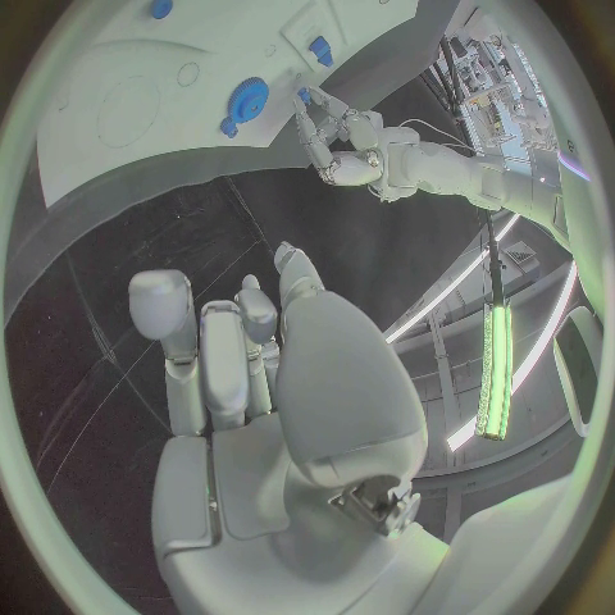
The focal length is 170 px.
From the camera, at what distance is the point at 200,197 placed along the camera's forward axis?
661mm

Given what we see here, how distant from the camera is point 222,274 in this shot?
0.75 metres

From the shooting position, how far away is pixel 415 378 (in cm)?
220.7

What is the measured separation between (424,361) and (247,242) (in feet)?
8.77

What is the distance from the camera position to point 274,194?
79.6 centimetres

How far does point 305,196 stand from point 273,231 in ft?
0.77

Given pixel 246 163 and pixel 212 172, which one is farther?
pixel 246 163

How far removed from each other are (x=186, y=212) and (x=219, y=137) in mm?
580

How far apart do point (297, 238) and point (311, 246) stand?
8.2cm

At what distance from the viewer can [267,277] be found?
35.86 inches

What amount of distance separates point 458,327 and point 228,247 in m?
2.98

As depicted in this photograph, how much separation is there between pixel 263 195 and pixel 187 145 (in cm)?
70.2

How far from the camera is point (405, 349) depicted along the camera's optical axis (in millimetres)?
2512

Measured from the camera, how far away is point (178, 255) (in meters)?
0.60

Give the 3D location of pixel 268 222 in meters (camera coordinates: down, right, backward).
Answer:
(-0.362, -0.180, -0.878)

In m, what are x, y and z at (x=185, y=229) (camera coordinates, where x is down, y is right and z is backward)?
(-0.266, -0.507, -0.625)

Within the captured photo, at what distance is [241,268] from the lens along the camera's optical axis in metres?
0.83

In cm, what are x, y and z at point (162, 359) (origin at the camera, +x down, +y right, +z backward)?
(17.2, -56.9, -55.7)

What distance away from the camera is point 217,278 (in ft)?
2.39
